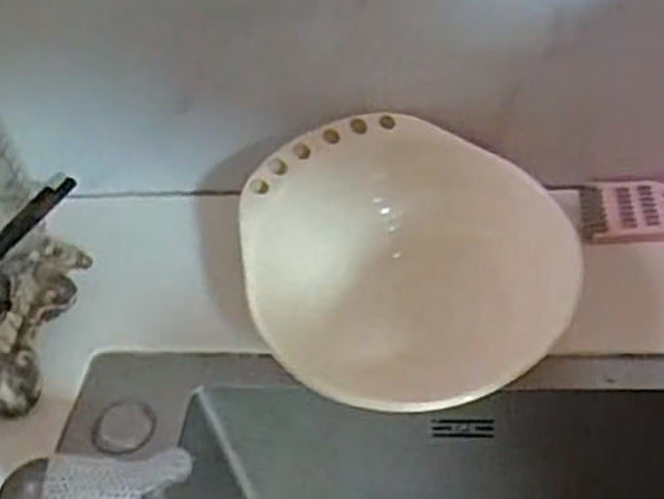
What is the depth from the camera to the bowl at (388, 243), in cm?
56.1
